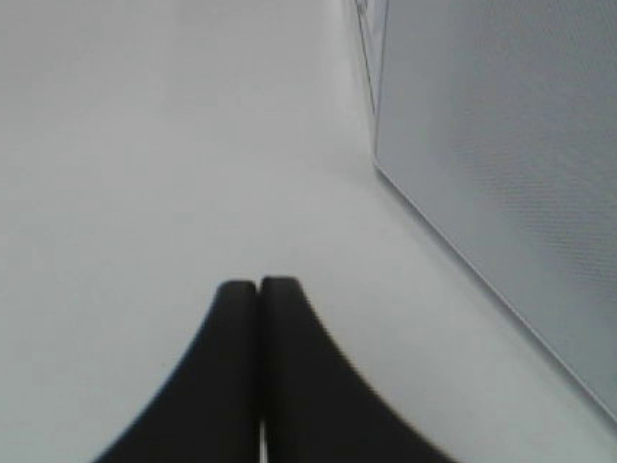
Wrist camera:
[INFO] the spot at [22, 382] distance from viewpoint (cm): 35.5
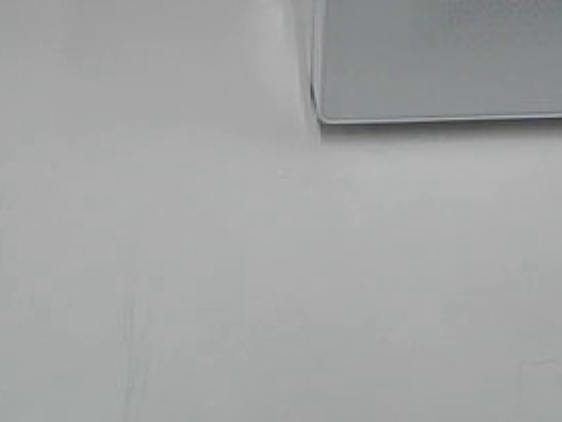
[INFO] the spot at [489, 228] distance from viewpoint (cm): 49.3
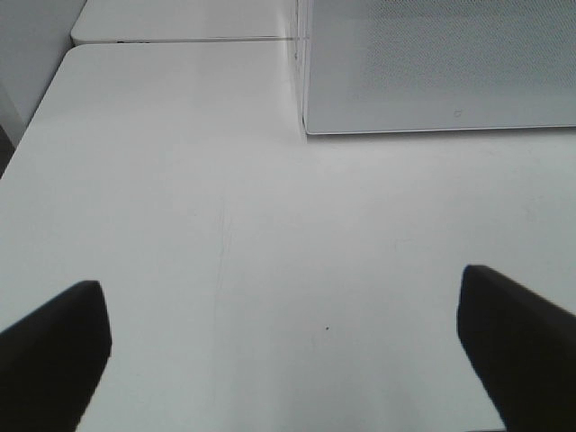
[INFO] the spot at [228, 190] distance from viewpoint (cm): 48.7
